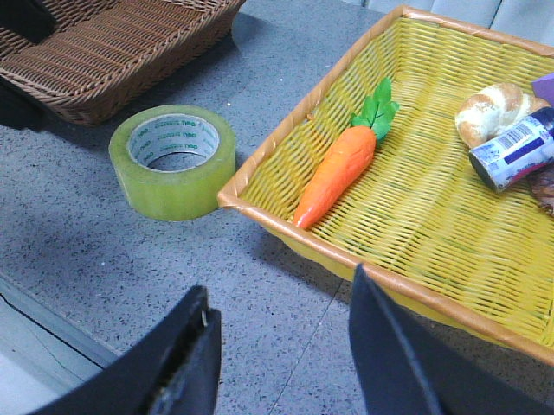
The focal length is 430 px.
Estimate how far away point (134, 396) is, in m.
0.065
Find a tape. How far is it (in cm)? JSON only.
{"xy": [157, 133], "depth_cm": 42.0}
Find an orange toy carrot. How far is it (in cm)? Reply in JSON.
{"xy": [349, 156], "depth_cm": 39.0}
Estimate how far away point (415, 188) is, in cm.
41.7
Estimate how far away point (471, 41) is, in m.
0.503
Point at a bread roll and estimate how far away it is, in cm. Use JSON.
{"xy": [499, 105], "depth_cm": 43.3}
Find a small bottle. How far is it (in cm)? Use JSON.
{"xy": [505, 159], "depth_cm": 38.5}
